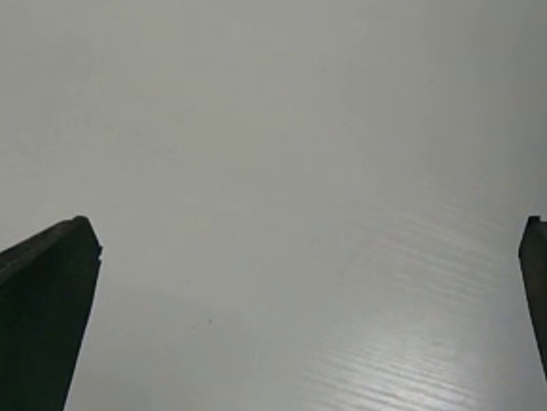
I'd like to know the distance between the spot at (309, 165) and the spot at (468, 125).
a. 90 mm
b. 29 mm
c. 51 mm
a
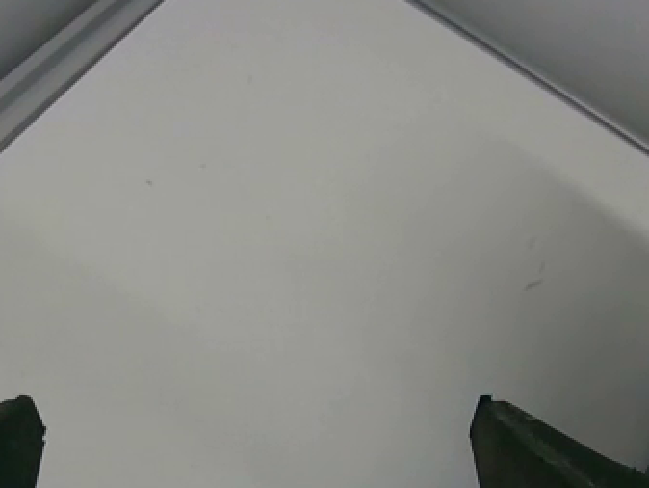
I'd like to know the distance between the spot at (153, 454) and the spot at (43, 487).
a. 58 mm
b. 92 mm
a
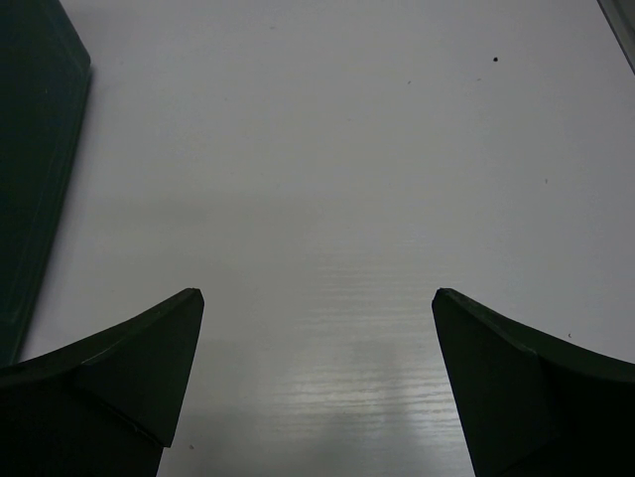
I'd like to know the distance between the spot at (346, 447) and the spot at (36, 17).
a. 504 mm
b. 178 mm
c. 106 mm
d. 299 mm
d
